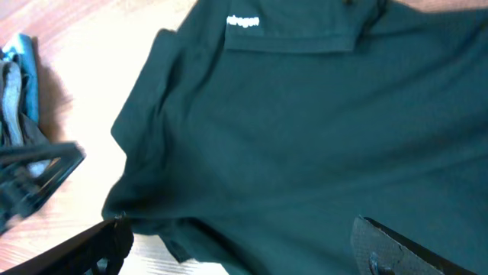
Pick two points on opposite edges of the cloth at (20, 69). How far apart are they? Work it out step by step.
Real size ≈ 16.9 cm
Edge pixels: (15, 35), (29, 118)
Size in pixels = sqrt((29 - 15)^2 + (118 - 35)^2) = 84 px
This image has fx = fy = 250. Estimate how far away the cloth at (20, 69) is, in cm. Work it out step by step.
Distance = focal length * real size / size in pixels = 250 * 16.9 / 84 = 50.3 cm
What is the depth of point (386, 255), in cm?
7.5
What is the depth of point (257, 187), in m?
0.29
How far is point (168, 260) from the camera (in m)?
0.34
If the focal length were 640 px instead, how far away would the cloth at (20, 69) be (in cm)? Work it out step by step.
Distance = focal length * real size / size in pixels = 640 * 16.9 / 84 = 128.8 cm
